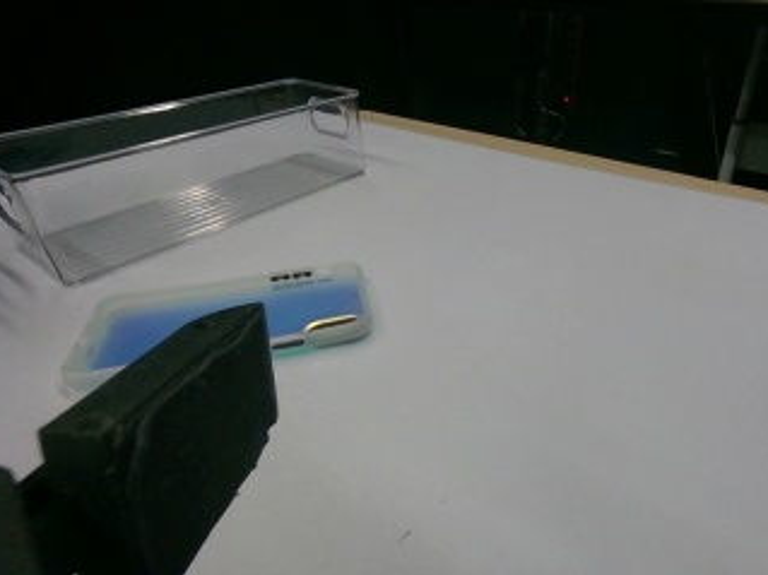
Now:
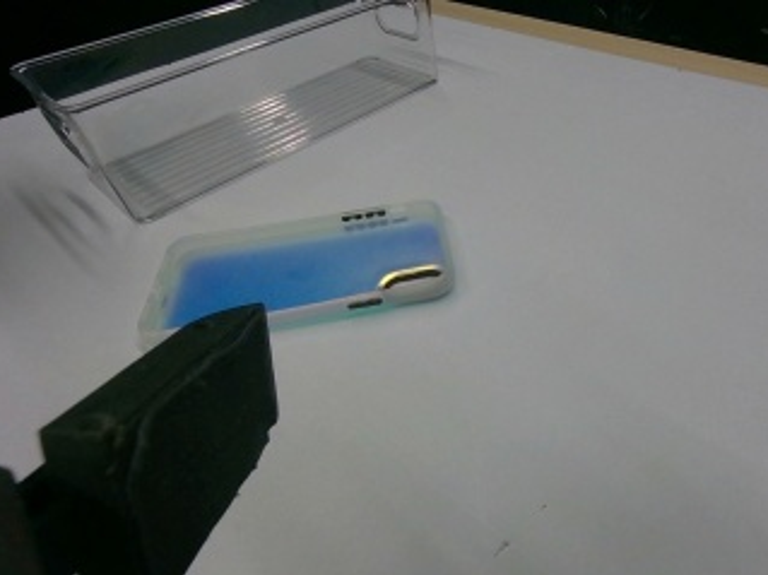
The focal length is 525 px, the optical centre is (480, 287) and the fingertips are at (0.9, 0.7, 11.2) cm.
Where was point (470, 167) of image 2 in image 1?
[391, 238]
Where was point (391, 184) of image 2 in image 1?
[316, 252]
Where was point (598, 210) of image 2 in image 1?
[503, 271]
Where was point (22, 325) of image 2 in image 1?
out of view
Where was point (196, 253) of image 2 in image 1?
[124, 309]
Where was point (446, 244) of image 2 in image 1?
[366, 298]
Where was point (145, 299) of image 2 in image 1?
[70, 348]
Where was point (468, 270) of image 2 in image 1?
[385, 319]
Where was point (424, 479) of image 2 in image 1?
[337, 485]
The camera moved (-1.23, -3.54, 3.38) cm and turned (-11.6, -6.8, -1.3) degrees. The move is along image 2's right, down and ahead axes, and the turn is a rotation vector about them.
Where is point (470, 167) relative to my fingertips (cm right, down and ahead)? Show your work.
Same point in image 1: (391, 238)
Lens distortion: small
Without the rotation = (391, 238) rotated by (11.6, 6.8, 1.3) degrees = (454, 127)
Shift in y = 127 - 167 = -40 px
Pixels from centre = 127 - 287 = -160 px
Depth = (focal length * move down - pixels from centre * move ahead) / shift = (525 * (-3.54) - (-160) * 3.38) / (-40) = (-1858.5 - (-540.8)) / (-40) = -1317.7 / (-40) = 32.9 cm
Right of the camera = (x - centre x) * depth / focal length = (470 - 480) * 32.9 / 525 = -0.6 cm
Down from the camera = (y - centre y) * depth / focal length = (167 - 287) * 32.9 / 525 = -7.5 cm
From the fingertips = (right, down, depth) - fingertips = (-0.6, -7.5, 32.9) - (0.9, 0.7, 11.2) = (-1.5, -8.2, 21.7) cm
Would the fingertips close on that exact spot? no
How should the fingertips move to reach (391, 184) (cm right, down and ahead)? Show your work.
Same point in image 1: (316, 252)
Lens distortion: small
Without the rotation = (316, 252) rotated by (11.6, 6.8, 1.3) degrees = (380, 142)
Shift in y = 142 - 184 = -42 px
Pixels from centre = 142 - 287 = -145 px
Depth = (focal length * move down - pixels from centre * move ahead) / shift = (525 * (-3.54) - (-145) * 3.38) / (-42) = (-1858.5 - (-490.1)) / (-42) = -1368.4 / (-42) = 32.6 cm
Right of the camera = (x - centre x) * depth / focal length = (391 - 480) * 32.6 / 525 = -5.5 cm
Down from the camera = (y - centre y) * depth / focal length = (184 - 287) * 32.6 / 525 = -6.4 cm
From the fingertips = (right, down, depth) - fingertips = (-5.5, -6.4, 32.6) - (0.9, 0.7, 11.2) = (-6.4, -7.1, 21.4) cm
Would the fingertips close on that exact spot? no
